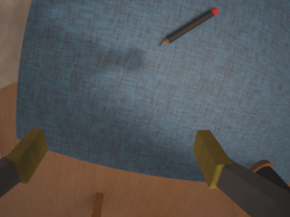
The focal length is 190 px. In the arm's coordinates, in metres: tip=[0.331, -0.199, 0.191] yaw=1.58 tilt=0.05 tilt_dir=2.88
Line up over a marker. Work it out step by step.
Marker: at (190, 26)
Going straight down, the gripper lands at: (126, 76)
Offset right in the picture ≈ 0.103 m
Offset up in the picture ≈ 0.086 m
Picture right, in the arm's axes = (cos(yaw), sin(yaw)) = (cos(1.58), sin(1.58)) = (-0.009, 1.000)
Picture up, in the arm's axes = (-sin(yaw), cos(yaw)) = (-1.000, -0.009)
Move = offset right × picture right + offset up × picture up = 0.103 × (-0.009, 1.000) + 0.086 × (-1.000, -0.009) = (-0.087, 0.102) m
New position = tip + move = (0.331, -0.199) + (-0.087, 0.102) = (0.244, -0.097) m
Distance to move = √((-0.087)² + 0.102²) = 0.134 m
Lined up to begin with (within 0.02 m)? 0.134 ≥ 0.02, so no
